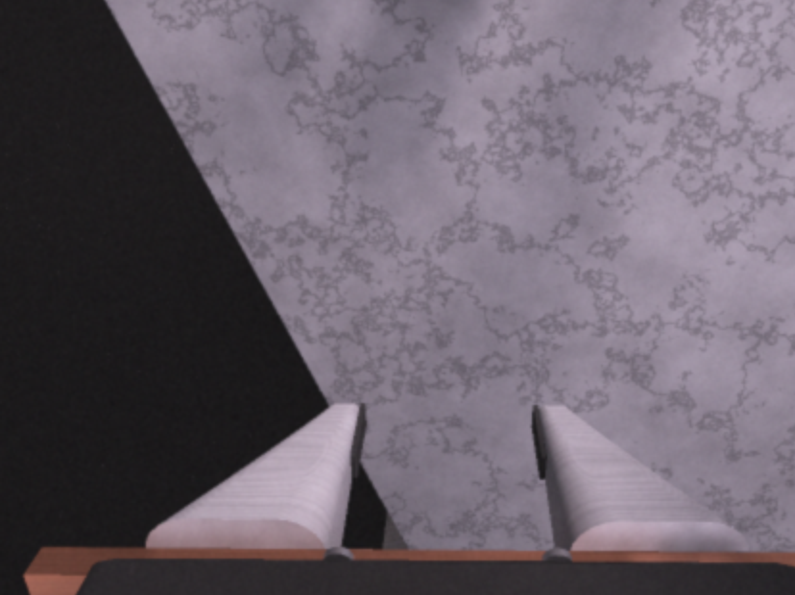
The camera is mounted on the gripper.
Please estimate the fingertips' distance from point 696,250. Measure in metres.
around 0.428 metres
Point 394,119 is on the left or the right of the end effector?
left
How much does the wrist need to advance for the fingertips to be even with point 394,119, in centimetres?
around 35.8 centimetres
